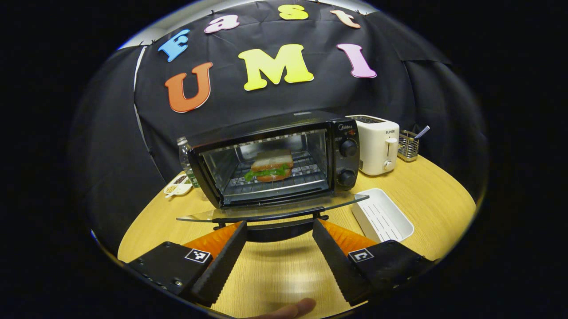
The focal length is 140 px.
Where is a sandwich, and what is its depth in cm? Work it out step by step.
Location: (271, 166)
Edge pixels: (250, 170), (293, 162)
Span in pixels = sqrt((293 - 250)^2 + (170 - 162)^2) = 44 px
Physical span ≈ 10.5 cm
Depth = focal length * physical span / span in pixels = 140 * 10.5 / 44 = 33.4 cm
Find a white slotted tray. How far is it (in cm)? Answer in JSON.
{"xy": [384, 215], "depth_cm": 20.2}
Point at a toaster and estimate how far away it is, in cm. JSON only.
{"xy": [377, 144], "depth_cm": 28.8}
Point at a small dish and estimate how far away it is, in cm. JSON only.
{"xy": [177, 184], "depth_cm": 47.1}
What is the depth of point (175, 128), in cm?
61.1
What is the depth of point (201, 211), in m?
0.34
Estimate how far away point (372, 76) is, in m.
0.50
